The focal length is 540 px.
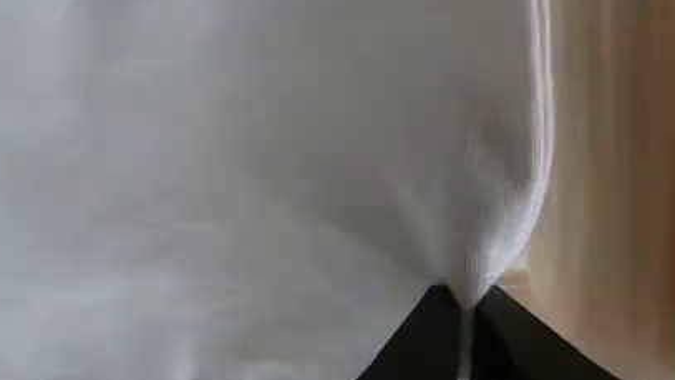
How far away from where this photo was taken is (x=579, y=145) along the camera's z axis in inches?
5.55

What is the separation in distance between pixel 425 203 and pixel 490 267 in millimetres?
32

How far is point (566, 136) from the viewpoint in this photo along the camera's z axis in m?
0.140

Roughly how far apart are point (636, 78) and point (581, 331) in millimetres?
81

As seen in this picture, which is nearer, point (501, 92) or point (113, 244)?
point (501, 92)

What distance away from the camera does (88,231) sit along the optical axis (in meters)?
0.157

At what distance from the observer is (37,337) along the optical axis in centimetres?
17.0

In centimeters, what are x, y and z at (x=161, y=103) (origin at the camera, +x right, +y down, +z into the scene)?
(-4.4, -2.1, 14.3)

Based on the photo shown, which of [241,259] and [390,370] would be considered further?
[241,259]

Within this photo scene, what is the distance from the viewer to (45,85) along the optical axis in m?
0.143

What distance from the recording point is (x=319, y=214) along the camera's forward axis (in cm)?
14.6

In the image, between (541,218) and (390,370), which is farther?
(541,218)

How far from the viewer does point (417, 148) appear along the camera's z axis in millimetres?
136

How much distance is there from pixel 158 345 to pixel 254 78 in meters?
0.086

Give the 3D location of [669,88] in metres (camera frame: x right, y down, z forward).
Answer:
(0.089, -0.027, 0.133)

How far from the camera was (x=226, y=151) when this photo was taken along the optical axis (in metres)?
0.145

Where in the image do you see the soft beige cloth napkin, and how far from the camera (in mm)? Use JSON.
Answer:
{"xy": [201, 163], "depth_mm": 147}
